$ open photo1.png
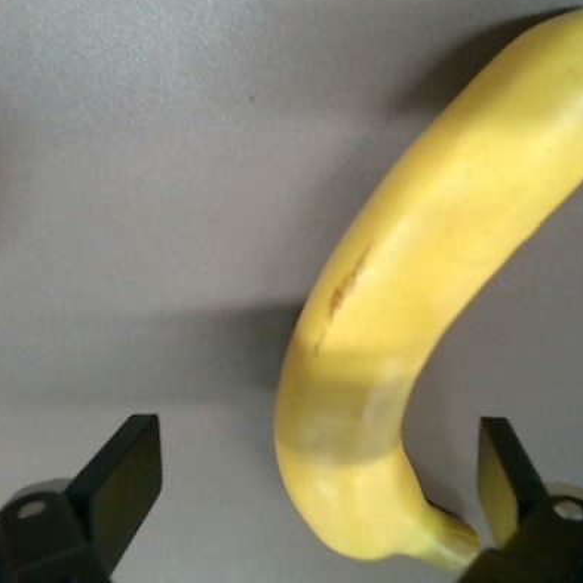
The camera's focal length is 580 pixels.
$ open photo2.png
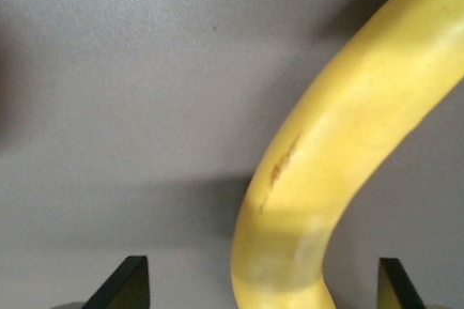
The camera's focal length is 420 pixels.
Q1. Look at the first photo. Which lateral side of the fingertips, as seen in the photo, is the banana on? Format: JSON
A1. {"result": "right"}

